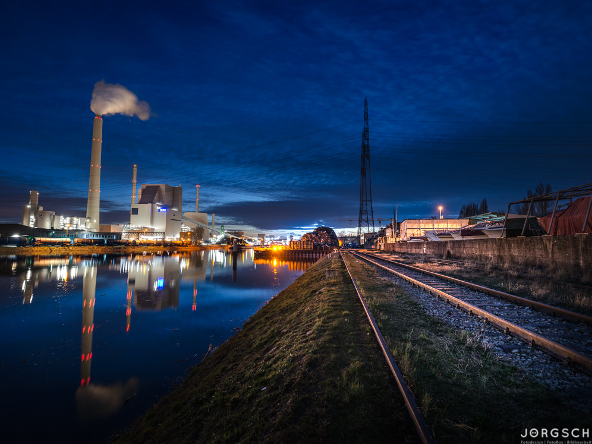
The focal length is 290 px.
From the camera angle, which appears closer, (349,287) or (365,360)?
(365,360)

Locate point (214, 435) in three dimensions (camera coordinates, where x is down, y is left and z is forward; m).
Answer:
(3.15, 1.18, 4.27)

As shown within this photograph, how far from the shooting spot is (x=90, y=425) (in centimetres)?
713

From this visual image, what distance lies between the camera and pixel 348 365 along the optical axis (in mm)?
4583

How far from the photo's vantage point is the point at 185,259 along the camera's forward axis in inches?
2566

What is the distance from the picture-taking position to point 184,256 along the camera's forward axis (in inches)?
2990

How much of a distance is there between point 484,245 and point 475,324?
14.9 meters

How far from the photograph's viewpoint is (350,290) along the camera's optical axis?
11861 mm

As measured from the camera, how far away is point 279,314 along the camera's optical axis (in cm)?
1307

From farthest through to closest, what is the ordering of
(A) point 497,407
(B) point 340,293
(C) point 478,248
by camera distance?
1. (C) point 478,248
2. (B) point 340,293
3. (A) point 497,407

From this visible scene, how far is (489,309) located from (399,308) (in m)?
2.33

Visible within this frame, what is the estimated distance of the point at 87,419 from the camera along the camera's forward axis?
7349mm

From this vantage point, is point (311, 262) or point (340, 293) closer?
point (340, 293)

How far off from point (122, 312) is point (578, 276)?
2259 centimetres

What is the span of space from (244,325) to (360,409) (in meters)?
12.0

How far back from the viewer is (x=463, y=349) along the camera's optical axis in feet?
15.9

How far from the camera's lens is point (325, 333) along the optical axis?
641cm

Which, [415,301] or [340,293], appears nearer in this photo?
[415,301]

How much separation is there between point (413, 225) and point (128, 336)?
57.2 metres

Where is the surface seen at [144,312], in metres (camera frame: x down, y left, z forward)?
(5.43, 8.94, 17.75)

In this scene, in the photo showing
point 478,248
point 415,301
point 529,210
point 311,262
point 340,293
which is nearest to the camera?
point 415,301

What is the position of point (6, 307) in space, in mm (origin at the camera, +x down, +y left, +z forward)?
(5289, 17606, 18807)

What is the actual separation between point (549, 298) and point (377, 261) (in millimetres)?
21232
